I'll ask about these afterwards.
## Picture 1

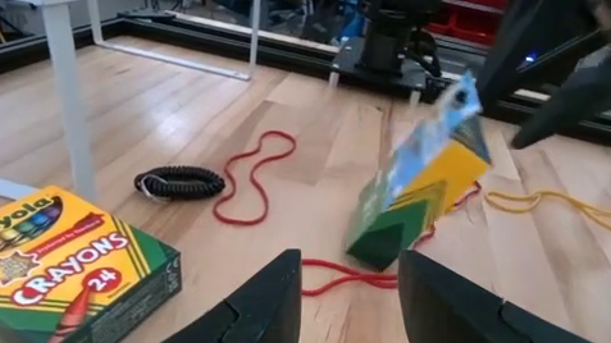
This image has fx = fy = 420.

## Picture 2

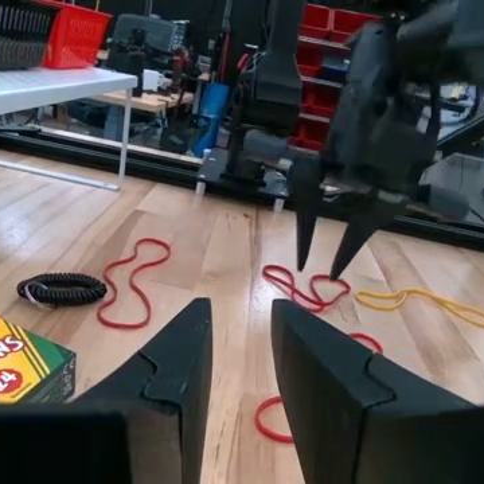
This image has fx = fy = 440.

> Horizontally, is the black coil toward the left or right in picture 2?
left
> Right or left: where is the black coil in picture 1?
left
